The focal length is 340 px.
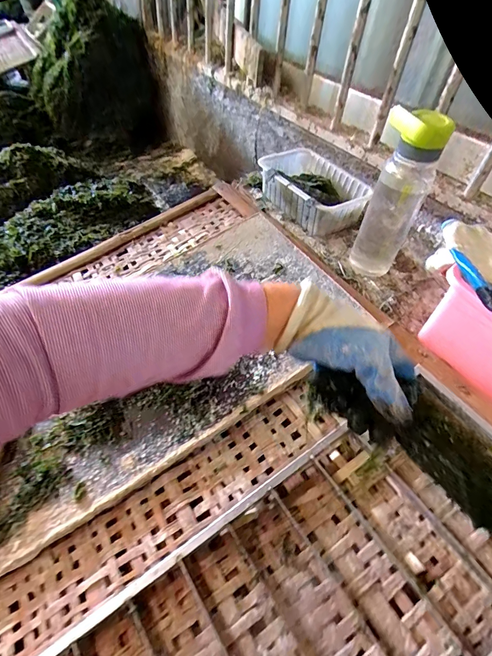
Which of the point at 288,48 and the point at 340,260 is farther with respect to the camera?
the point at 288,48

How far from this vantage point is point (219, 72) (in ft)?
3.623

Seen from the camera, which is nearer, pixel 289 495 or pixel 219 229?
pixel 289 495

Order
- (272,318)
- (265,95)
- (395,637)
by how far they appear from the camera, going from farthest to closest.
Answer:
(265,95), (395,637), (272,318)

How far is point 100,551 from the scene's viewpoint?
1.384ft

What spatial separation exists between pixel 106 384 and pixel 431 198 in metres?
0.703

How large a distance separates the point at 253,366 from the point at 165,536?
0.796ft

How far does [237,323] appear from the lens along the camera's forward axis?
0.269 m

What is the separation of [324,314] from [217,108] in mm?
1124

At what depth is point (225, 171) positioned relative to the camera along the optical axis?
4.345 ft

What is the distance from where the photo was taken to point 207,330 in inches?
10.54

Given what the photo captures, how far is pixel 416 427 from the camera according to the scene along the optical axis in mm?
294

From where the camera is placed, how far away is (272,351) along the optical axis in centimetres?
52.2

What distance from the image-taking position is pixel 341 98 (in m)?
0.782

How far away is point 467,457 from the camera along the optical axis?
278 mm

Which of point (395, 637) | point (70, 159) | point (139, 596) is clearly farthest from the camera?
point (70, 159)

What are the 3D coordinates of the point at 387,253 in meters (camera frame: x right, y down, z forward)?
(0.273, -0.145, 0.665)

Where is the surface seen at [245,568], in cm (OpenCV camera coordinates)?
(0.0, 27.1, 38.8)

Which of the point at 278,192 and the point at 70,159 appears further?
the point at 70,159

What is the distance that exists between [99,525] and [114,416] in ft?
0.448

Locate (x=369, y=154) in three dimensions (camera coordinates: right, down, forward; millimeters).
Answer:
(273, -385, 763)

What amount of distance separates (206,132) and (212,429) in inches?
47.70

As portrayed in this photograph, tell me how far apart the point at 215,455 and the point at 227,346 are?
25.5cm
